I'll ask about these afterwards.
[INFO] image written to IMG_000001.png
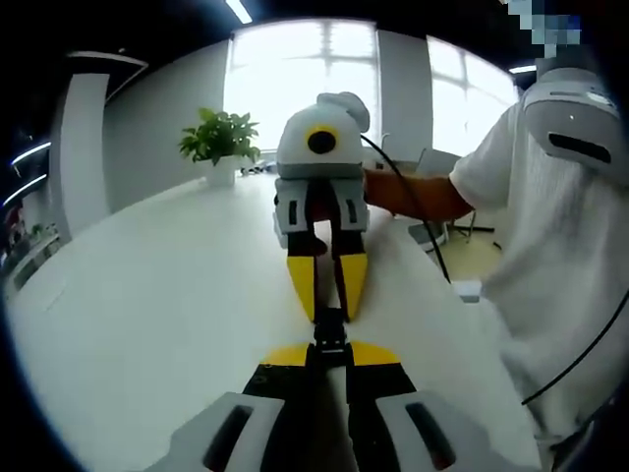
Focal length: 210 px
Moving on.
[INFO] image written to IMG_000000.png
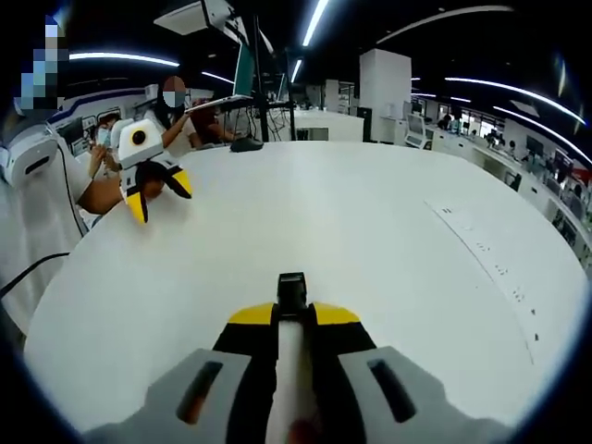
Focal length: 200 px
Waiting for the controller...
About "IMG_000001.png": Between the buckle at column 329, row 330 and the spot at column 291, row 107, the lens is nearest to the buckle at column 329, row 330.
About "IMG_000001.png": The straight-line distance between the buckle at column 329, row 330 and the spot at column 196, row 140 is 92.6 cm.
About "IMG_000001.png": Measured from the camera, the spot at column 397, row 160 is 208.4 cm away.
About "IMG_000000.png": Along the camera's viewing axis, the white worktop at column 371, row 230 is 21.7 cm out.
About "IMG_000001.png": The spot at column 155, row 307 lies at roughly 14.1 cm from the camera.
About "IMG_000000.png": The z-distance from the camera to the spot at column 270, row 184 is 33.6 cm.
